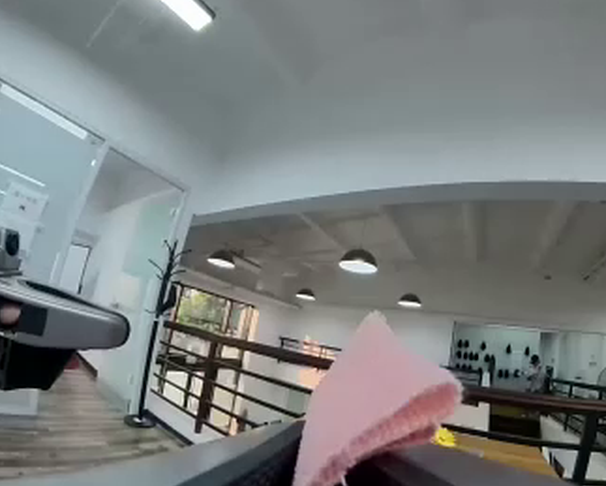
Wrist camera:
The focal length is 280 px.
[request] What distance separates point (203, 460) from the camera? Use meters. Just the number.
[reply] 0.067
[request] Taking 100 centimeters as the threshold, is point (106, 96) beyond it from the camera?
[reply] yes
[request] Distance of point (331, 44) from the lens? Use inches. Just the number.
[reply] 96.6
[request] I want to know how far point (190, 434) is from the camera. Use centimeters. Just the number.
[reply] 191.5
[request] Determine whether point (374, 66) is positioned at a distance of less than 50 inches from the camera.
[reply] no
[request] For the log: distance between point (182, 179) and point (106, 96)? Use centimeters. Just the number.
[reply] 104.5
